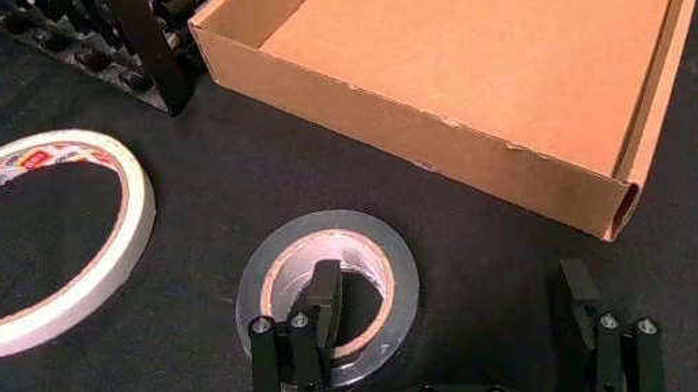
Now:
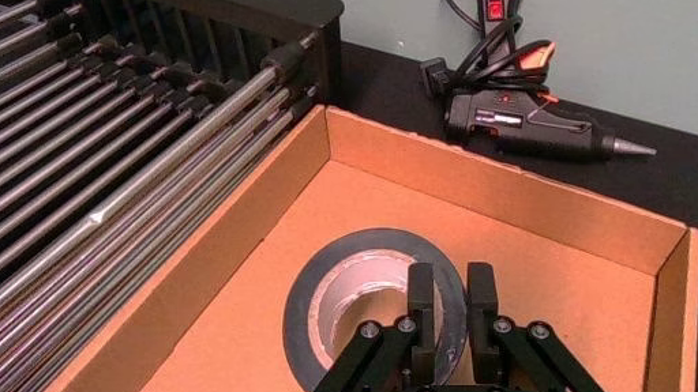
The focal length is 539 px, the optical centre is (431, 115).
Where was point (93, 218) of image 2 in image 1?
out of view
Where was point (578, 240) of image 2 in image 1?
out of view
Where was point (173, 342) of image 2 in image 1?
[299, 1]
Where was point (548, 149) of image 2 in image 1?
out of view
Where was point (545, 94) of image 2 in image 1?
out of view
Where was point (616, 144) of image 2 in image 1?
out of view
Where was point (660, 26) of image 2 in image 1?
out of view
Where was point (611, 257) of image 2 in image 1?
out of view
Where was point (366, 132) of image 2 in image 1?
out of view
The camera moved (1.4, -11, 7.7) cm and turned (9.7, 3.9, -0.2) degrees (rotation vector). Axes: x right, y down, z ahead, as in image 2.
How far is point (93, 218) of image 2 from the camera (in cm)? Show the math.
Same point in image 1: out of view, so can't triangulate
Estimated depth ≈ 18.5 cm
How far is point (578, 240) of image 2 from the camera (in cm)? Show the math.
Same point in image 1: out of view, so can't triangulate
Estimated depth ≈ 27.2 cm
